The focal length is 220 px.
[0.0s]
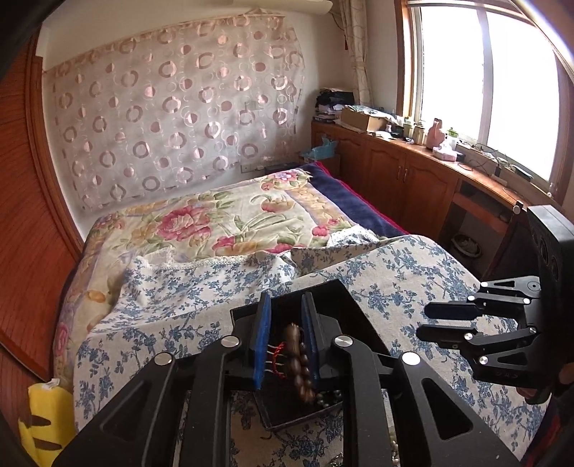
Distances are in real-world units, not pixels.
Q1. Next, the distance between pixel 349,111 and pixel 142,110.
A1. Approximately 168 centimeters.

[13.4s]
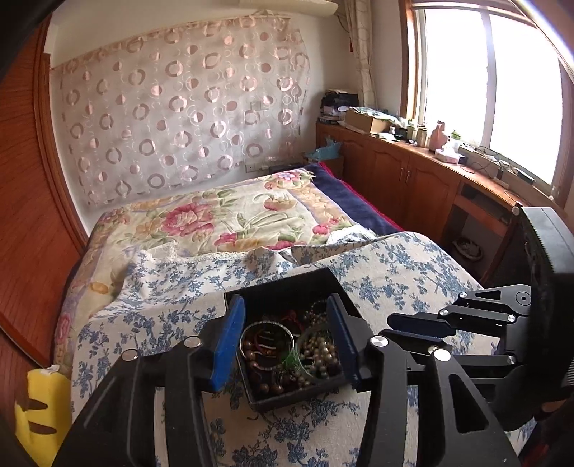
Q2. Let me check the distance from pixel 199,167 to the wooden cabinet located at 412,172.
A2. I'd say 171 centimeters.

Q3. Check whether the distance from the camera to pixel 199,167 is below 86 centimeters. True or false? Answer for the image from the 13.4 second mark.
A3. false

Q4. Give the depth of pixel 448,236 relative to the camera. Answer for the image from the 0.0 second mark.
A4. Depth: 124 centimeters.

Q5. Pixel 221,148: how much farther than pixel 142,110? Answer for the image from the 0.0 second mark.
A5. Depth difference is 52 centimeters.

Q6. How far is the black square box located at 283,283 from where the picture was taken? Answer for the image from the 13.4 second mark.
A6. Looks like 25 centimeters.

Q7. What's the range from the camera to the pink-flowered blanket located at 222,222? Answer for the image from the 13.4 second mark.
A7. Roughly 97 centimeters from the viewpoint.

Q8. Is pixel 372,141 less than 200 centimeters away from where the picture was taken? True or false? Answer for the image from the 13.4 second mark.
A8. true

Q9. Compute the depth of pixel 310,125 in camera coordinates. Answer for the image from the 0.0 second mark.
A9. Roughly 197 centimeters from the viewpoint.

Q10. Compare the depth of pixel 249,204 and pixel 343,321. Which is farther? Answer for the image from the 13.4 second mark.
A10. That would be pixel 249,204.

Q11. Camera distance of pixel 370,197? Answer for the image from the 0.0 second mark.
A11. Looks like 164 centimeters.

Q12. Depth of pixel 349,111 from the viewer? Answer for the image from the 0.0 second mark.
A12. I'd estimate 152 centimeters.

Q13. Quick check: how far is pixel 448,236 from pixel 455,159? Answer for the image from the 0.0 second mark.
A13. Close to 54 centimeters.

